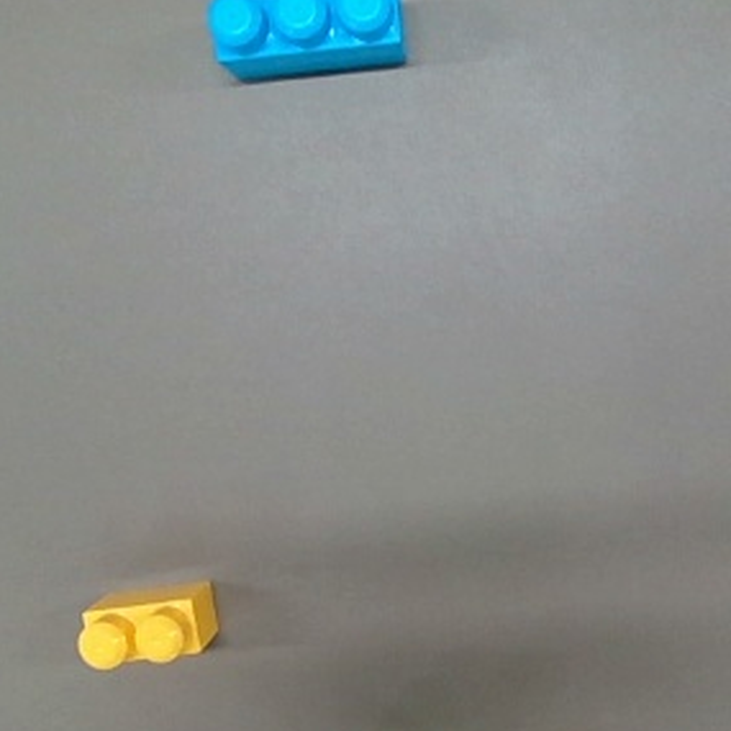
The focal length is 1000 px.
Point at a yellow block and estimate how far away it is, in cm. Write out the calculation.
Position in the image: (150, 624)
Endpoints: (81, 635), (216, 618)
Span in pixels = √((216 − 81)² + (635 − 618)²) = 136 px
True span ≈ 7.1 cm
Depth = focal length × true span / span in pixels = 1000 × 7.1 / 136 = 52.2 cm
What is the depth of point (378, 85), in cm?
53.0
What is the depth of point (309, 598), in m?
0.57
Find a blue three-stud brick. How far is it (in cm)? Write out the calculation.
Position in the image: (298, 29)
Endpoints: (213, 39), (401, 18)
Span in pixels = √((401 − 213)² + (39 − 18)²) = 189 px
True span ≈ 9.3 cm
Depth = focal length × true span / span in pixels = 1000 × 9.3 / 189 = 49.2 cm
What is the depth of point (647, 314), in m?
0.54
